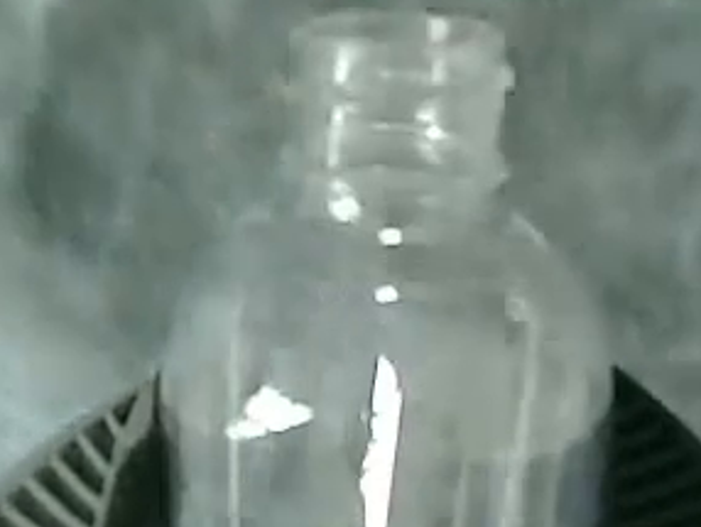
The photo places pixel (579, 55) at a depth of 108 mm.
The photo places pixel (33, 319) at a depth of 118 mm.
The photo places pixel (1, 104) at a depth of 109 mm.
